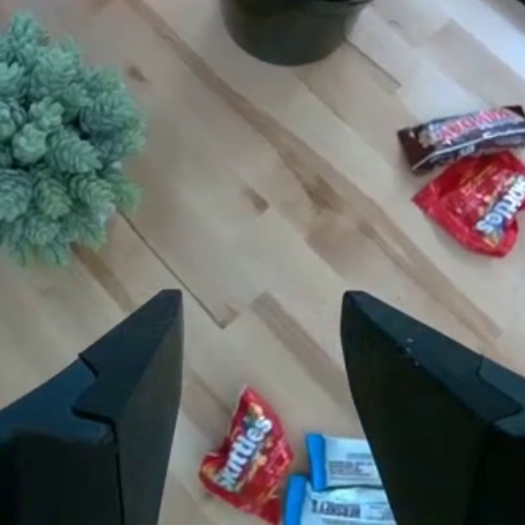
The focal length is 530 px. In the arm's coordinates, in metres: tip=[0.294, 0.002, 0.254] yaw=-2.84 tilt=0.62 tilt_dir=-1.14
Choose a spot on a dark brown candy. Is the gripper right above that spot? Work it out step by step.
Dark brown candy: pixel (446, 139)
Spot straight below the gripper: (275, 351)
Offset right in the image ≈ 0.125 m
Offset up in the image ≈ 0.149 m
Image right, in the arm's axes = (cos(yaw), sin(yaw)) = (cos(-2.84), sin(-2.84)) = (-0.955, -0.297)
Image up, in the arm's axes = (-sin(yaw), cos(yaw)) = (0.297, -0.955)
Move = offset right × image right + offset up × image up = 0.125 × (-0.955, -0.297) + 0.149 × (0.297, -0.955) = (-0.075, -0.179) m
Target = tip + move = (0.294, 0.002) + (-0.075, -0.179) = (0.219, -0.177) m
Distance to move = √((-0.075)² + (-0.179)²) = 0.194 m
Lined up (within 0.02 m)? 0.194 ≥ 0.02, so no
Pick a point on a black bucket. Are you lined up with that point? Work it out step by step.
Black bucket: pixel (288, 18)
Spot straight below the gripper: (275, 351)
Offset right in the image ≈ 0.012 m
Offset up in the image ≈ 0.212 m
Image right, in the arm's axes = (cos(yaw), sin(yaw)) = (cos(-2.84), sin(-2.84)) = (-0.955, -0.297)
Image up, in the arm's axes = (-sin(yaw), cos(yaw)) = (0.297, -0.955)
Move = offset right × image right + offset up × image up = 0.012 × (-0.955, -0.297) + 0.212 × (0.297, -0.955) = (0.052, -0.206) m
Target = tip + move = (0.294, 0.002) + (0.052, -0.206) = (0.346, -0.204) m
Distance to move = √(0.052² + (-0.206)²) = 0.212 m
Lined up (within 0.02 m)? 0.212 ≥ 0.02, so no
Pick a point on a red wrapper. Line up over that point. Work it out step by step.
Red wrapper: pixel (485, 186)
Spot straight below the gripper: (275, 351)
Offset right in the image ≈ 0.154 m
Offset up in the image ≈ 0.117 m
Image right, in the arm's axes = (cos(yaw), sin(yaw)) = (cos(-2.84), sin(-2.84)) = (-0.955, -0.297)
Image up, in the arm's axes = (-sin(yaw), cos(yaw)) = (0.297, -0.955)
Move = offset right × image right + offset up × image up = 0.154 × (-0.955, -0.297) + 0.117 × (0.297, -0.955) = (-0.112, -0.157) m
Target = tip + move = (0.294, 0.002) + (-0.112, -0.157) = (0.182, -0.155) m
Distance to move = √((-0.112)² + (-0.157)²) = 0.193 m
Lined up already (within 0.02 m)? 0.193 ≥ 0.02, so no
